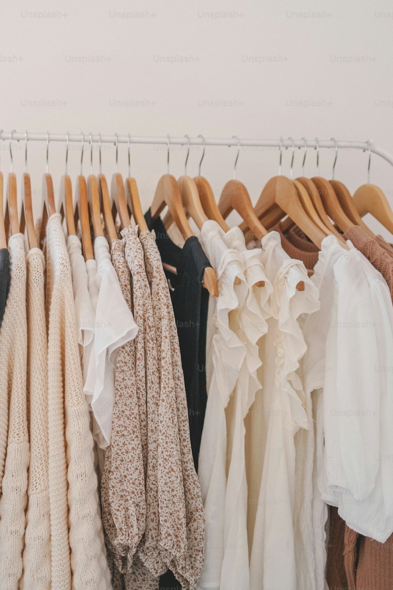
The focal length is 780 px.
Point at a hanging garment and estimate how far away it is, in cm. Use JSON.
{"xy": [124, 445], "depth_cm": 116.7}
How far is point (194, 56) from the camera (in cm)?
168.5
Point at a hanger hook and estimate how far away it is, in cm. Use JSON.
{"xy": [237, 155], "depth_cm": 144.8}
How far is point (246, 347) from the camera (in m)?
1.253
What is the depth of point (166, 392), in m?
1.187
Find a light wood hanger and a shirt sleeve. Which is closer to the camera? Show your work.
Light wood hanger: pixel (180, 217), depth ≈ 133.3 cm
Shirt sleeve: pixel (351, 384), depth ≈ 118.4 cm
Comparison: 118.4 < 133.3
Closer: shirt sleeve
